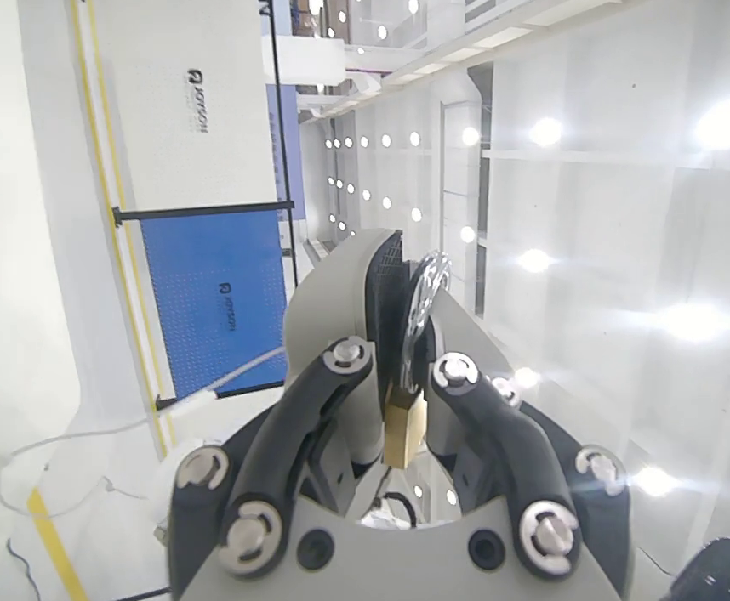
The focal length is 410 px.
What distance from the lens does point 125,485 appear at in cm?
261.2

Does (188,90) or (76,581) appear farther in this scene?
(188,90)

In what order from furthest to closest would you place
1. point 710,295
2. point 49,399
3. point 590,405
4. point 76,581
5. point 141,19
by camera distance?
point 590,405 > point 710,295 > point 141,19 > point 76,581 > point 49,399

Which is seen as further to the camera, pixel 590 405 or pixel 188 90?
pixel 590 405

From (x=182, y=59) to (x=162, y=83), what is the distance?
20.7cm

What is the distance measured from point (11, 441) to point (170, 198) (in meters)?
2.840

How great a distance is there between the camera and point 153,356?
3154 mm

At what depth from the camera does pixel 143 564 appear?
2689 millimetres

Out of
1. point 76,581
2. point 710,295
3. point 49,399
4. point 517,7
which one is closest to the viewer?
point 49,399

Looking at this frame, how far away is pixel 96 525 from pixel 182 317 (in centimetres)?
138.8

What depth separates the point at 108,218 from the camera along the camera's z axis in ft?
9.149

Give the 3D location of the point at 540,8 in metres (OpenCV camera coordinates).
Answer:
(2.292, -3.858, 4.775)

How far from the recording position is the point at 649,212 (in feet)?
15.327

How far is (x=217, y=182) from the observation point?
2.947 meters

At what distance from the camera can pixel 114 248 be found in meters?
2.820

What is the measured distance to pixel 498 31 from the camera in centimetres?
549.5

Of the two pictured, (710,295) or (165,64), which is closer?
(165,64)

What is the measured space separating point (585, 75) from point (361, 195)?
700.7 centimetres

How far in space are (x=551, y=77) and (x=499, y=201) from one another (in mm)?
2256

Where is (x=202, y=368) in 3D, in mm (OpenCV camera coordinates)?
(-1234, 516, 3278)

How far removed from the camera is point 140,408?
10.376ft

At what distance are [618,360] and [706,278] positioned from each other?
174.3cm

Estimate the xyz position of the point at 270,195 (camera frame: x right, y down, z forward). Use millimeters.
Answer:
(-692, -774, 3037)
